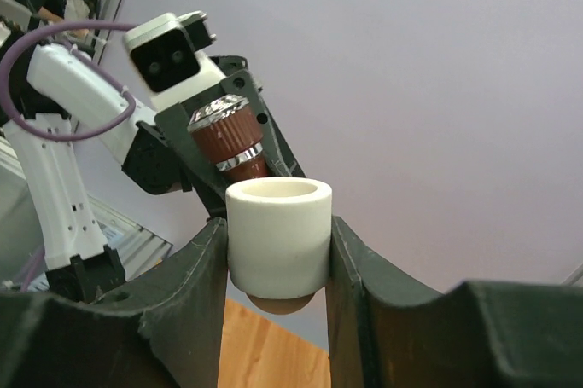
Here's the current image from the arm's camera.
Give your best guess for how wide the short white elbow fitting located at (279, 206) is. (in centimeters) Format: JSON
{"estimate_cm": 3.2}

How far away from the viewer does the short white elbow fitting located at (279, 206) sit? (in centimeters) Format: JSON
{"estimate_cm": 10.8}

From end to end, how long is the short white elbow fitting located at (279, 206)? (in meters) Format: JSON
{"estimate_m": 0.048}

